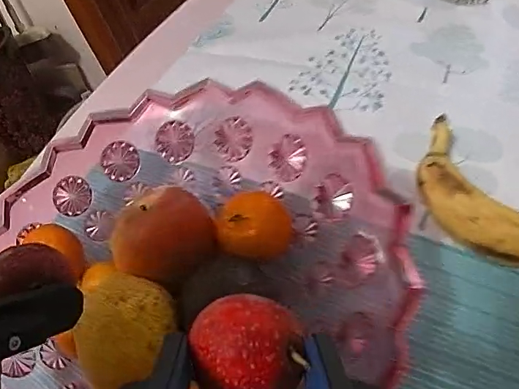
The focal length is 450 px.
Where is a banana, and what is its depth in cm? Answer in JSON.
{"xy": [502, 215], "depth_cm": 23.8}
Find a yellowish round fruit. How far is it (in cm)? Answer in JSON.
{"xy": [127, 332], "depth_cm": 21.0}
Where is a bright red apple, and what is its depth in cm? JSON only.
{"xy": [246, 352], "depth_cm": 10.9}
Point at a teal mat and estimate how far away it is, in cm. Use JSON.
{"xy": [480, 310], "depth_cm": 24.3}
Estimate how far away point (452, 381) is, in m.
0.227
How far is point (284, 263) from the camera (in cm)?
26.9
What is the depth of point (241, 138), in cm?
29.7
